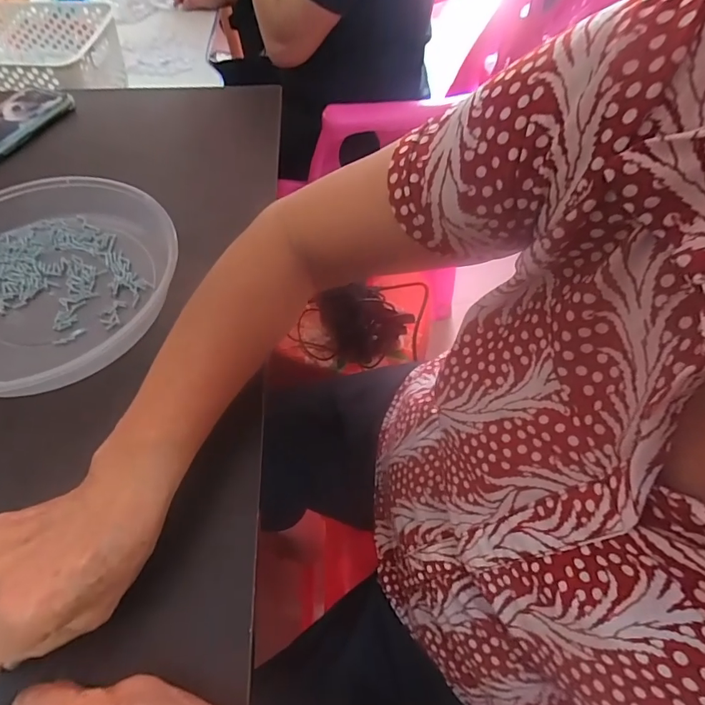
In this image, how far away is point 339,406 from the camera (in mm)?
520

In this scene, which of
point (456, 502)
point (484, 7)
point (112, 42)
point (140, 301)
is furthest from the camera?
point (484, 7)

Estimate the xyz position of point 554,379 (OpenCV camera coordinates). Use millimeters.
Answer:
(97, 13, 236)

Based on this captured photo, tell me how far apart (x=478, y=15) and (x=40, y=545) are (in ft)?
4.17

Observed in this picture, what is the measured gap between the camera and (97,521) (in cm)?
22.4

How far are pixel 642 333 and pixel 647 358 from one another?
0.41 inches

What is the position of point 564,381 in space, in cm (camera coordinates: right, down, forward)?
(10.0, 1.4, 23.2)

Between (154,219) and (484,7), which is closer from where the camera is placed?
(154,219)

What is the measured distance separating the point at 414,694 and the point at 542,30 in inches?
42.09

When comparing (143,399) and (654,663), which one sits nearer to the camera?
(654,663)

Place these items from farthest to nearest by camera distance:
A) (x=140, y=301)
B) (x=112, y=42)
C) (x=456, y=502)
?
(x=112, y=42) > (x=140, y=301) > (x=456, y=502)

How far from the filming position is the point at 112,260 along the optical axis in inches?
15.96

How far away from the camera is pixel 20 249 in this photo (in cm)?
40.8

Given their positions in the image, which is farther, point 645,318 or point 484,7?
point 484,7

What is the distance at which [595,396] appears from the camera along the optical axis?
0.22 metres

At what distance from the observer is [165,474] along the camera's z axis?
0.811 feet

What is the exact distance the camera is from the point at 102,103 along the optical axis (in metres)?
0.57

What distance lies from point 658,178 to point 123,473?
0.895 feet

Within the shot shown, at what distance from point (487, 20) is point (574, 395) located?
1167 millimetres

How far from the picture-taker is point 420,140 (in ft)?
0.80

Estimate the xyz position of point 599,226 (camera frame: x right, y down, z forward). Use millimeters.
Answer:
(101, -52, 203)

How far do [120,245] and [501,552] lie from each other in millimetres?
404

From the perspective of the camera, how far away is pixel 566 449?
0.759 feet
